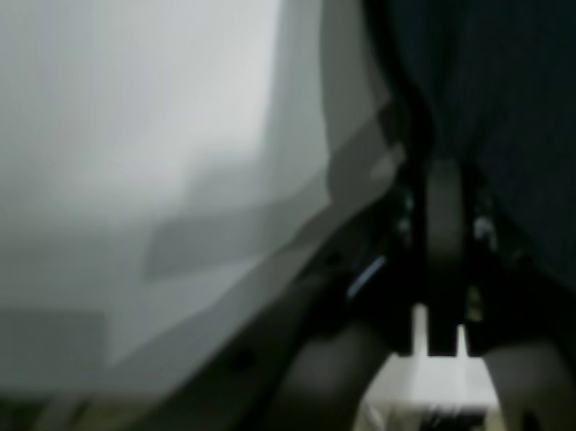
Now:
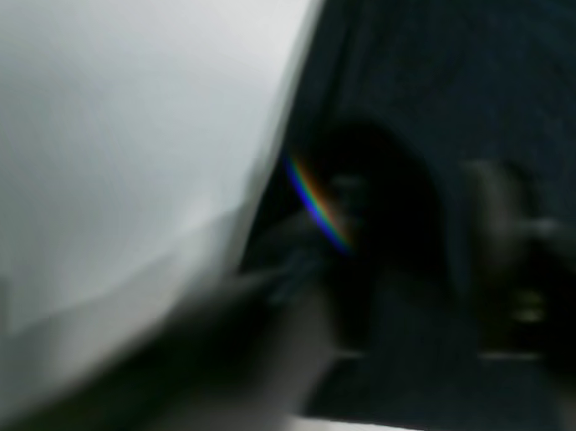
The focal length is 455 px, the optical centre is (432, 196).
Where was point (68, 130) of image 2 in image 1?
out of view
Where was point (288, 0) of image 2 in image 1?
out of view
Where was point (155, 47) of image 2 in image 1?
out of view
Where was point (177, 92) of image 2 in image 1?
out of view
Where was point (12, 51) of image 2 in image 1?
out of view
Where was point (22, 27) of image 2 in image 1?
out of view
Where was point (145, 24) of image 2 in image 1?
out of view
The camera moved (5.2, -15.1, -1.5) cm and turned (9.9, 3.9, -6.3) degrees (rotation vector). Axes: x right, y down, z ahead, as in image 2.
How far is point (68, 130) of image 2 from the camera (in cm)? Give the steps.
Match in image 1: out of view, so can't triangulate
Depth ≈ 13.4 cm
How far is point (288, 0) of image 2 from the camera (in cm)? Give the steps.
Match in image 1: out of view, so can't triangulate
Depth ≈ 16.1 cm
